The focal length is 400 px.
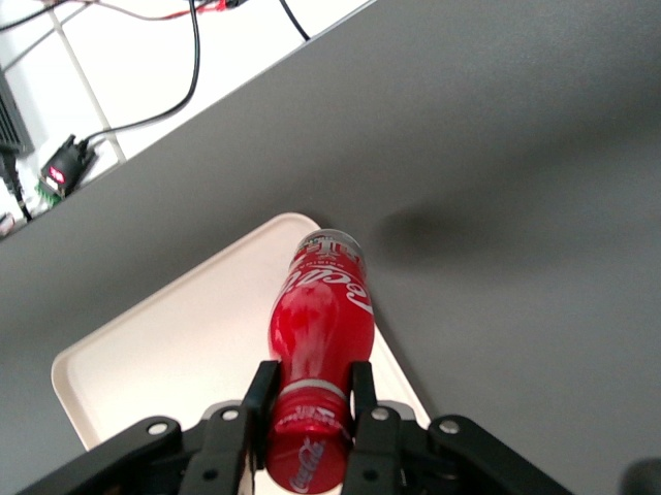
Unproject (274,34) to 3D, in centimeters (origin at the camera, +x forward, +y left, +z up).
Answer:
(37.4, 5.8, 20.3)

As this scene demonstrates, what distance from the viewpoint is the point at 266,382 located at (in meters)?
0.134

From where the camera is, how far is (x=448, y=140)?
34.2 cm

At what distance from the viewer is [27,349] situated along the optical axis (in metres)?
0.465

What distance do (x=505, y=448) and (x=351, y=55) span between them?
34.1 centimetres

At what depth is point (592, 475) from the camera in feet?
1.134

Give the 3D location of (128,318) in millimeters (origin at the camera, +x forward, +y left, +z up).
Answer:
(428, 224, -76)

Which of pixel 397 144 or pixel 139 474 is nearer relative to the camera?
pixel 139 474

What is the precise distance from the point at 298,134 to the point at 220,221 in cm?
11.6

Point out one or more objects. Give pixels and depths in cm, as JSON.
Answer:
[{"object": "coke bottle", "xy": [319, 340], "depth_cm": 15.4}]

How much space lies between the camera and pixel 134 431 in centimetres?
10.3

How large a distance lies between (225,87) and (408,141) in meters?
0.187

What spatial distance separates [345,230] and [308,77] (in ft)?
0.473

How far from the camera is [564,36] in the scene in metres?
0.316

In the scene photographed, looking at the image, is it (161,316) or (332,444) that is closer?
(332,444)

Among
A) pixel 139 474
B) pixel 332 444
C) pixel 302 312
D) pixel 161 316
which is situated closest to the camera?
pixel 139 474

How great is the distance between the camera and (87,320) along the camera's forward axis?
44.3 centimetres

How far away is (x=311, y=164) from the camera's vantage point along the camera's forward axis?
0.370 meters
